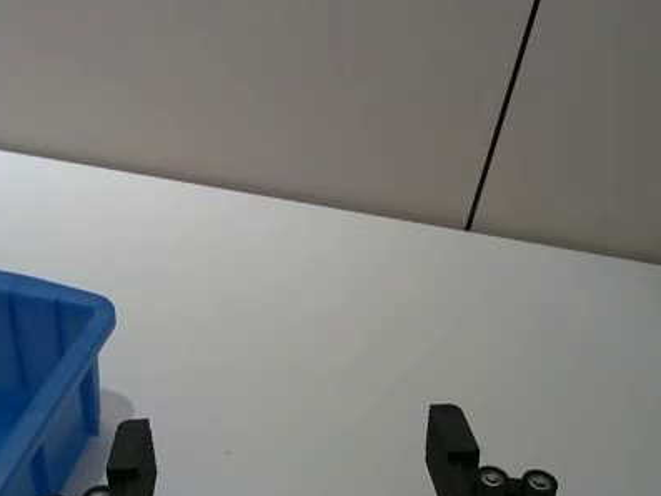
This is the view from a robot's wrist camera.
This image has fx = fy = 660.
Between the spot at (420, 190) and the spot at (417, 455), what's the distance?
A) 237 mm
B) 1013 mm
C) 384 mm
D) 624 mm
A)
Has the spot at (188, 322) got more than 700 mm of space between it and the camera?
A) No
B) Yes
A)
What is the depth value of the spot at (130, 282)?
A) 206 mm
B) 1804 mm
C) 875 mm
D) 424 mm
D)
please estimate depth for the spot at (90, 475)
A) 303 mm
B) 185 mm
A)
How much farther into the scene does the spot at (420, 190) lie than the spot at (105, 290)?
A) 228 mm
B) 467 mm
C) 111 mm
C)
